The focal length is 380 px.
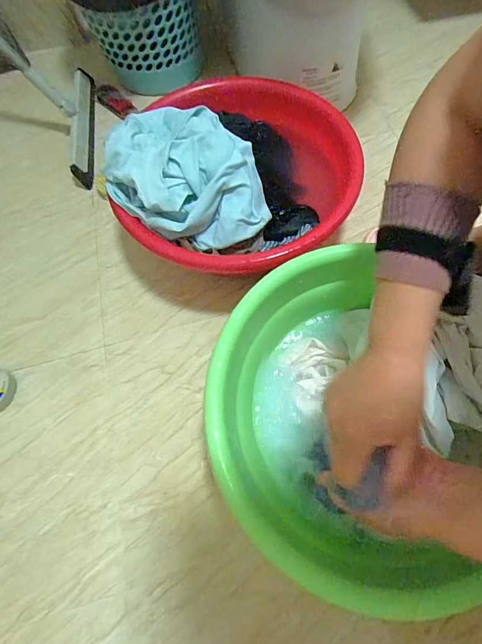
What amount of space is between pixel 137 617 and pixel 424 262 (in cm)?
48.4

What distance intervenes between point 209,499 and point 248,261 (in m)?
0.296

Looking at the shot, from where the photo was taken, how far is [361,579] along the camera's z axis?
349 millimetres

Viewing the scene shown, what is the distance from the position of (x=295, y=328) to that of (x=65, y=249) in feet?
1.343

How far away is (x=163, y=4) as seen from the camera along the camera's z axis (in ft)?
2.051

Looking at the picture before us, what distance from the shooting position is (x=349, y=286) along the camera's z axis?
505 mm

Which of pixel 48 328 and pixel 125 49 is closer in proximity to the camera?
pixel 48 328

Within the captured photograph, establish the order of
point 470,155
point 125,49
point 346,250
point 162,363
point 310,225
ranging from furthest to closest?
point 125,49
point 162,363
point 310,225
point 346,250
point 470,155

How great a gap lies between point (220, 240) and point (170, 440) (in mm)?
271

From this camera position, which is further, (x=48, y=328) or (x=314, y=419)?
(x=48, y=328)

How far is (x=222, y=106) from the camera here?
1.990 feet

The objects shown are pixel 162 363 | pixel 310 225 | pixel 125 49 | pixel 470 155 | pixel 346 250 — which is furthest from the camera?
pixel 125 49

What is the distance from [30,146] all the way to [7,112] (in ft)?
0.457

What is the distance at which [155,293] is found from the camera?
61.9cm

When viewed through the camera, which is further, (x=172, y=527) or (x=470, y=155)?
(x=172, y=527)

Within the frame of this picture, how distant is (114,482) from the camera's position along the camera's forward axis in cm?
52.7

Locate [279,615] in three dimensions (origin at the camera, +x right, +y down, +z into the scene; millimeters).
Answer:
(48, 320, 461)

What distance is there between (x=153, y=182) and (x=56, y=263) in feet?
0.911

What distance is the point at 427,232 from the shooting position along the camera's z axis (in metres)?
0.295

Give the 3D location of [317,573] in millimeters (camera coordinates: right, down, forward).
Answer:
(70, 215, 353)

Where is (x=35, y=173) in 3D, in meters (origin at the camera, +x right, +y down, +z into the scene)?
(-0.370, -0.280, 0.728)

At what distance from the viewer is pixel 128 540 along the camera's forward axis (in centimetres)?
50.1

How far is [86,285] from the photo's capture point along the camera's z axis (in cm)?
63.8
